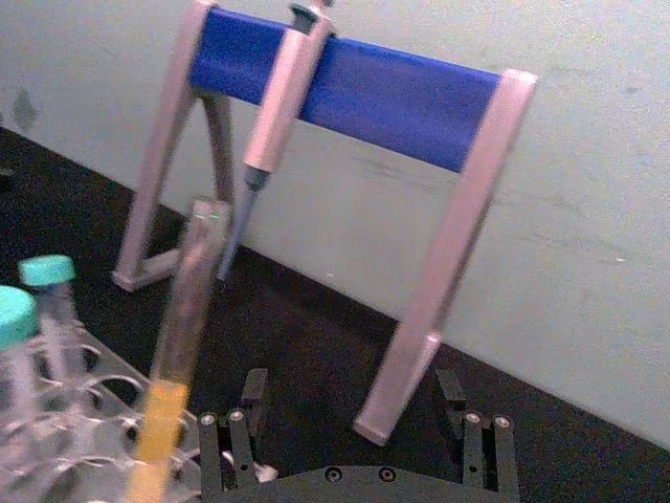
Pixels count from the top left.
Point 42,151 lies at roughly 0.688 meters from the camera.
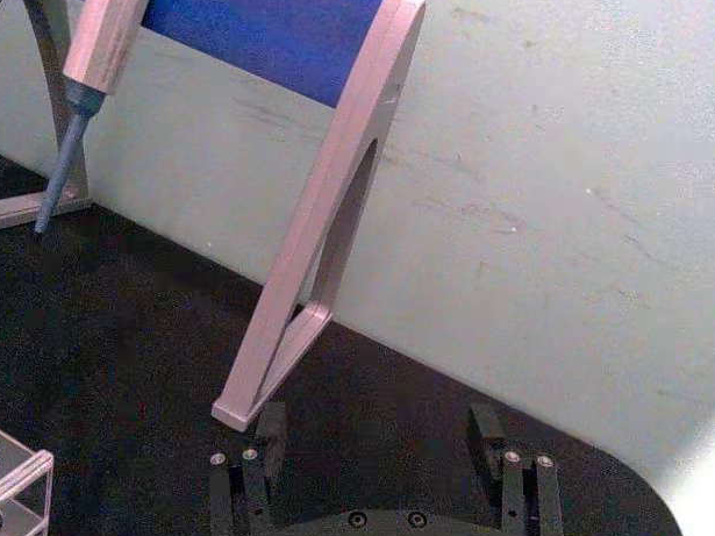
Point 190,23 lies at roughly 0.275 meters from the camera.
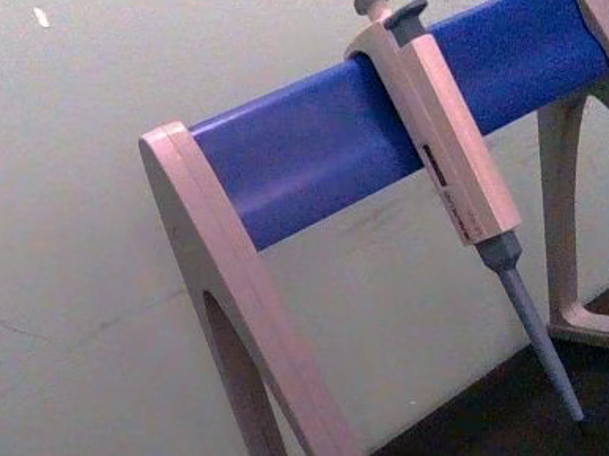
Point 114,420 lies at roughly 0.381 meters from the camera.
